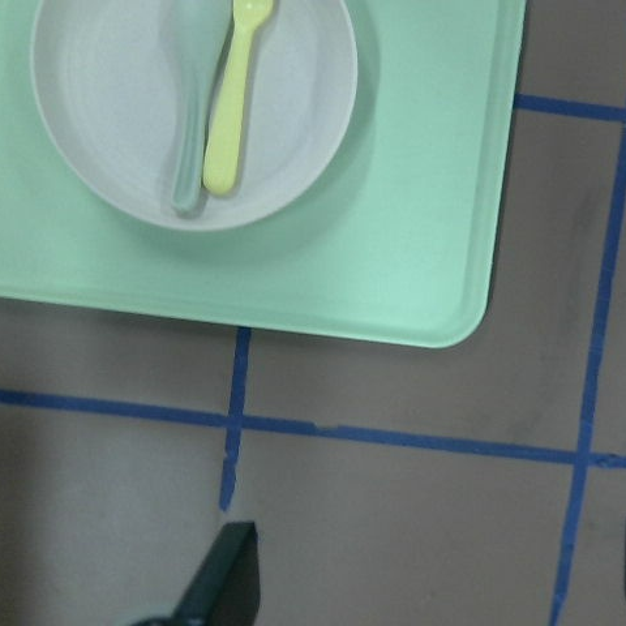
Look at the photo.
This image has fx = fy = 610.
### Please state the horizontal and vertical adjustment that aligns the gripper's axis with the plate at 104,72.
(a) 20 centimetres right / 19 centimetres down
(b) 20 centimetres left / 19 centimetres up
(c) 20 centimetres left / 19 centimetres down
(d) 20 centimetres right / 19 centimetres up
(b) 20 centimetres left / 19 centimetres up

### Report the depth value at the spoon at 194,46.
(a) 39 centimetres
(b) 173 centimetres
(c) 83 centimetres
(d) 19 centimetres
(a) 39 centimetres

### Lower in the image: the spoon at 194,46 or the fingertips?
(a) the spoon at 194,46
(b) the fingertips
(b) the fingertips

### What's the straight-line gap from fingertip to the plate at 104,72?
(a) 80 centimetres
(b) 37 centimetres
(b) 37 centimetres

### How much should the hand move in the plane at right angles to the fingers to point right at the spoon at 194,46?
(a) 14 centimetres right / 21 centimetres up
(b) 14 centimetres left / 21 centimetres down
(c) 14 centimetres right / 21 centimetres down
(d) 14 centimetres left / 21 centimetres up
(d) 14 centimetres left / 21 centimetres up

